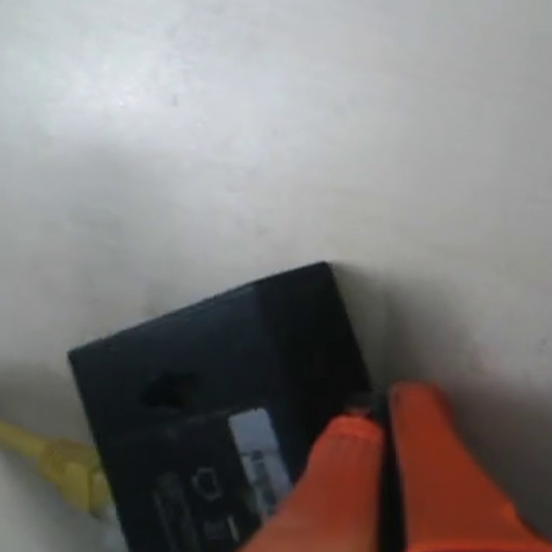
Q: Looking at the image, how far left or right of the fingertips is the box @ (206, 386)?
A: From here, 3.1 cm left.
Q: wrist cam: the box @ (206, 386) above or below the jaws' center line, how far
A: A correction of 1.0 cm up.
